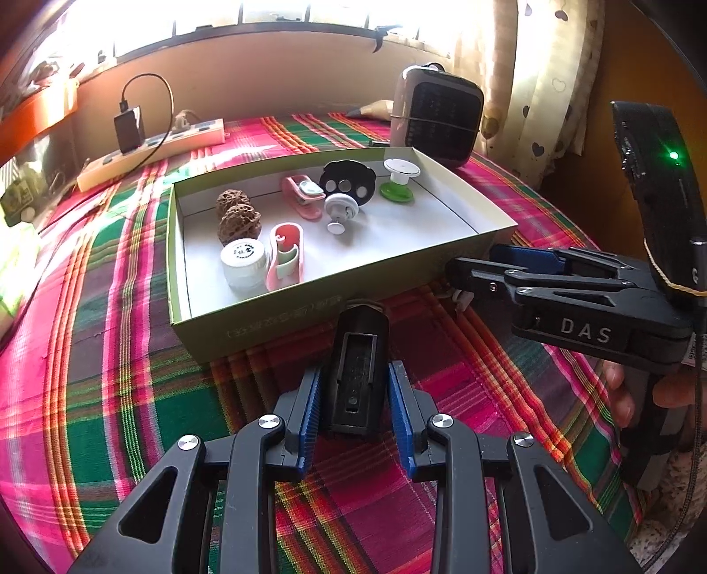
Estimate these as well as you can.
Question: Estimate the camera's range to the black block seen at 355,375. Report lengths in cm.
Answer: Maybe 10.8 cm.

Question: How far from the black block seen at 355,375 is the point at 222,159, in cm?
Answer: Around 30.0 cm, point to point.

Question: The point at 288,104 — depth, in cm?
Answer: It's 46.1 cm away.

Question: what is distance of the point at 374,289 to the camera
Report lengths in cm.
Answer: I'd say 14.6 cm.

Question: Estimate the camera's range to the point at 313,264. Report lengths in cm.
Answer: I'd say 17.3 cm.

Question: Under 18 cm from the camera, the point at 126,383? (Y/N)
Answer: Y

